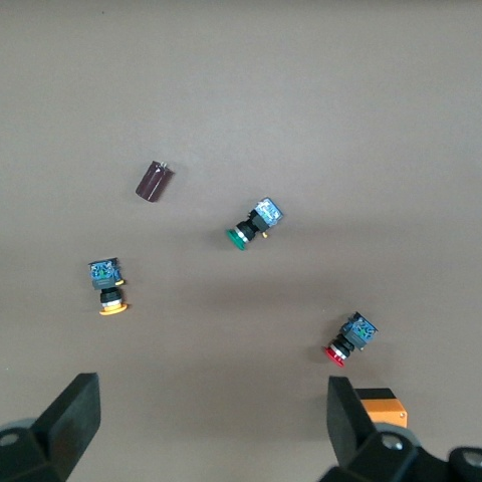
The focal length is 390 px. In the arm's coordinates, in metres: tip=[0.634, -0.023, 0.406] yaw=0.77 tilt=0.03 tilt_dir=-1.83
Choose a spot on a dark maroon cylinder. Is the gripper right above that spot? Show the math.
Dark maroon cylinder: at (152, 186)
Spot straight below the gripper: (239, 249)
Error right in the image ≈ -0.118 m
Error up in the image ≈ 0.089 m
Image right, in the arm's axes = (cos(yaw), sin(yaw)) = (cos(0.77), sin(0.77)) = (0.718, 0.696)
Image up, in the arm's axes = (-sin(yaw), cos(yaw)) = (-0.696, 0.718)
Move = error right * image right + error up * image up = -0.118 * (0.718, 0.696) + 0.089 * (-0.696, 0.718) = (-0.147, -0.018) m
Target = tip + move = (0.634, -0.023) + (-0.147, -0.018) = (0.487, -0.041) m
Length of the move = sqrt((-0.147)^2 + (-0.018)^2) = 0.148 m
Lined up (within 0.02 m)? 0.148 >= 0.02, so no
